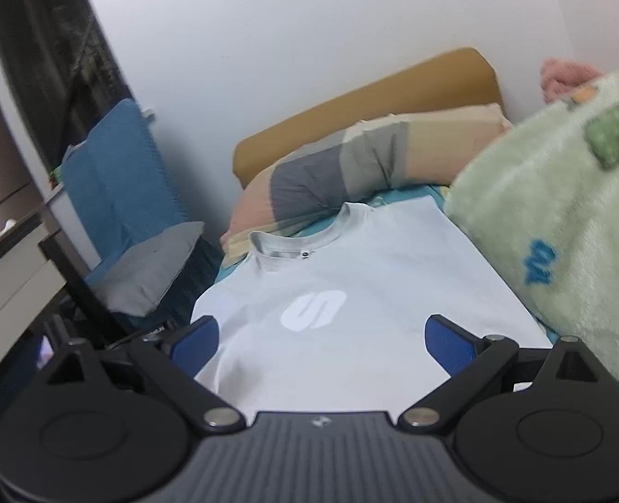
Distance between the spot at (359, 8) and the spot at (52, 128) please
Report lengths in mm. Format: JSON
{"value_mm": 1602}
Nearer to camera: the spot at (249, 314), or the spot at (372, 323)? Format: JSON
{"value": "spot at (372, 323)"}
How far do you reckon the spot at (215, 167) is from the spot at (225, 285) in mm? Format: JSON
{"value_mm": 732}
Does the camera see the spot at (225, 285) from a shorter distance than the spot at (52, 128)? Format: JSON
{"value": true}
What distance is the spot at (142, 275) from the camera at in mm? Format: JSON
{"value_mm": 880}
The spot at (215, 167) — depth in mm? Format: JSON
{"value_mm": 1200}
